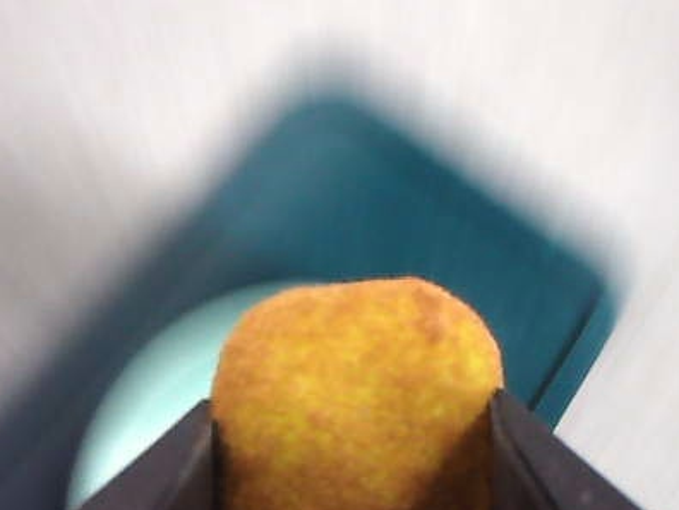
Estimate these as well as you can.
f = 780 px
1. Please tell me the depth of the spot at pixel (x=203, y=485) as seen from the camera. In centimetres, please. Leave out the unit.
10.6
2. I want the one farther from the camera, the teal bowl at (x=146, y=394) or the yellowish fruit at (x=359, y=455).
teal bowl
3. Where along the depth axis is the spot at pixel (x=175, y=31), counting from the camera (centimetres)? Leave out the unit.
32.9
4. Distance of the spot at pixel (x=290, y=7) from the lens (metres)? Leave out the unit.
0.338
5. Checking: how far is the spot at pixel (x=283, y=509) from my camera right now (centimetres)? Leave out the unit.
10.4
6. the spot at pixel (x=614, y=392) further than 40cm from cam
No
